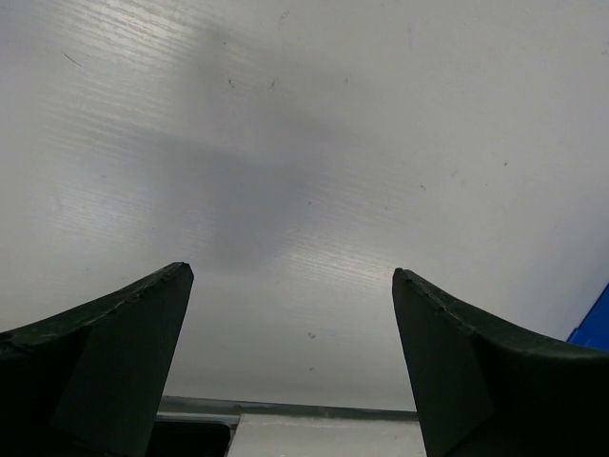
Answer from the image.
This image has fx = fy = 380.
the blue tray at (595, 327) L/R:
right
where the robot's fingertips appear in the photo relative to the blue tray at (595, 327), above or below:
above
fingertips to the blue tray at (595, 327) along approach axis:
10 cm
